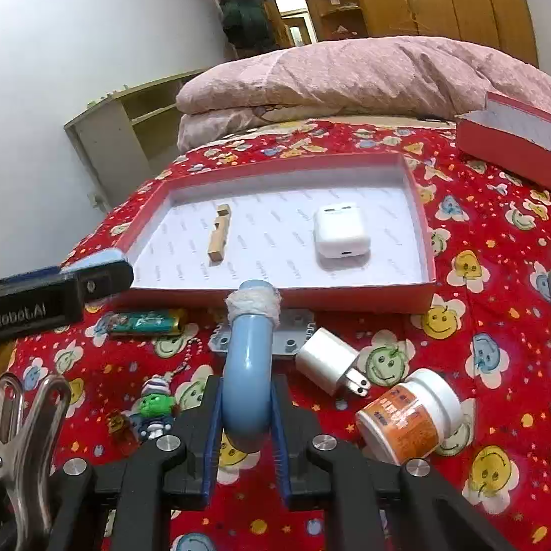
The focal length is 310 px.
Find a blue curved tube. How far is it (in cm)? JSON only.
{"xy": [247, 372], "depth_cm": 11.1}
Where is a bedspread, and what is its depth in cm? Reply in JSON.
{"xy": [498, 232], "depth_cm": 19.7}
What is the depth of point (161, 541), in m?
0.05
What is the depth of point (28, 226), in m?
1.12
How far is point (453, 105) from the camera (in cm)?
47.2
